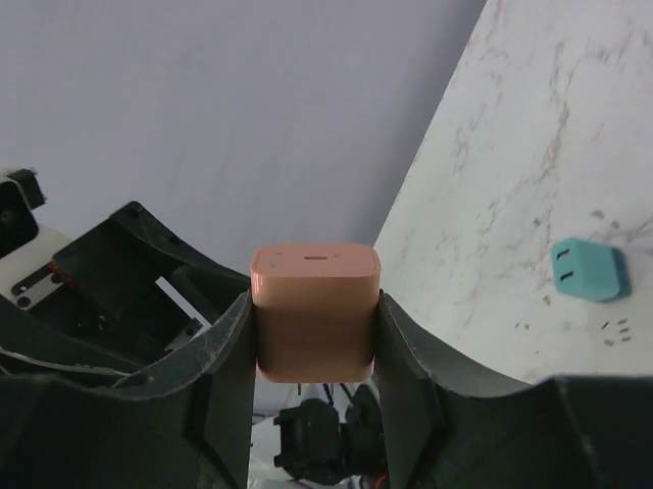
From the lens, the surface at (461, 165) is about 22.0 inches away.
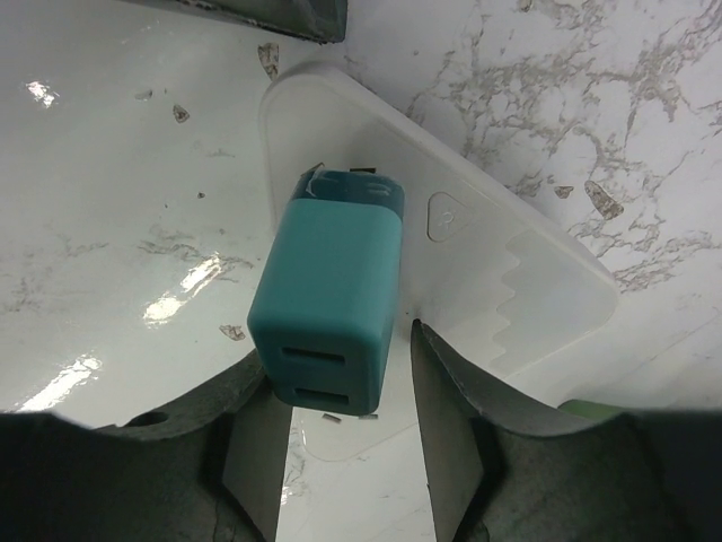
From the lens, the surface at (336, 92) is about 4.6 inches away.
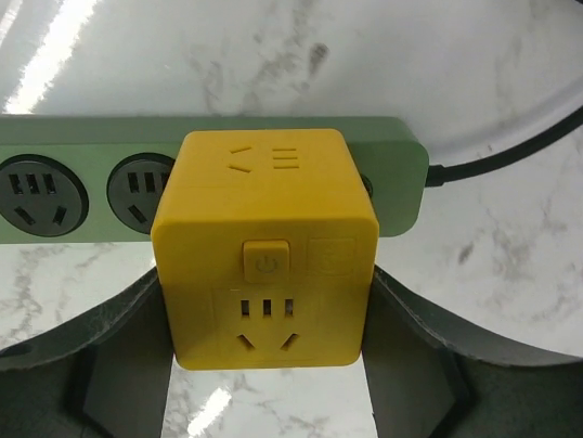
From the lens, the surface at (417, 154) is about 6.7 inches away.
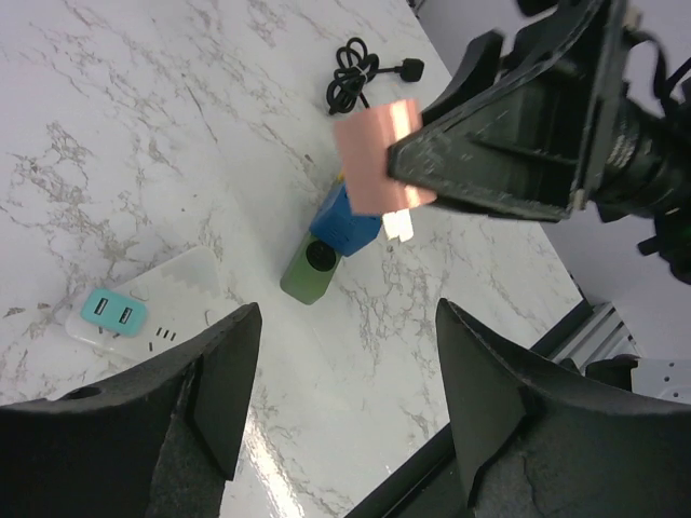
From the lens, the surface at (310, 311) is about 19.0 inches away.
